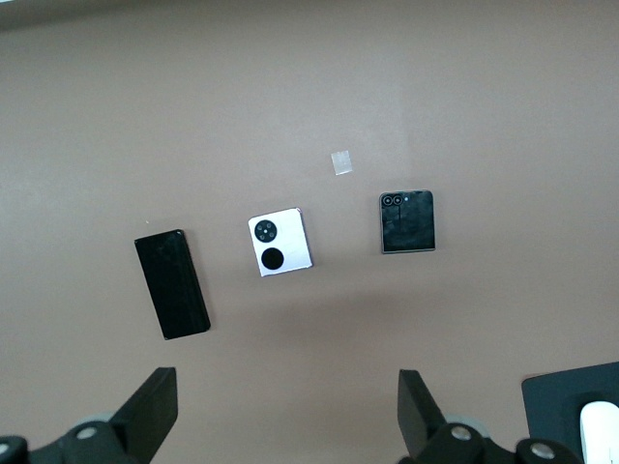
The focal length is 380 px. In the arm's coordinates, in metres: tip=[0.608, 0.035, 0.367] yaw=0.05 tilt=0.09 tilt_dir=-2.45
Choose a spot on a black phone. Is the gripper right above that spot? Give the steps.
Black phone: pixel (164, 255)
Going straight down, the gripper lands at: (324, 242)
Gap right in the picture: about -0.232 m
Gap up in the picture: about -0.017 m
Picture right, in the arm's axes = (cos(yaw), sin(yaw)) = (cos(0.05), sin(0.05)) = (0.999, 0.050)
Picture up, in the arm's axes = (-sin(yaw), cos(yaw)) = (-0.050, 0.999)
Move = gap right * picture right + gap up * picture up = -0.232 * (0.999, 0.050) + (-0.017) * (-0.050, 0.999) = (-0.231, -0.029) m
Goal = tip + move = (0.608, 0.035) + (-0.231, -0.029) = (0.377, 0.006) m
Length of the move = sqrt((-0.231)^2 + (-0.029)^2) = 0.233 m
Lined up (within 0.02 m)? 0.233 >= 0.02, so no
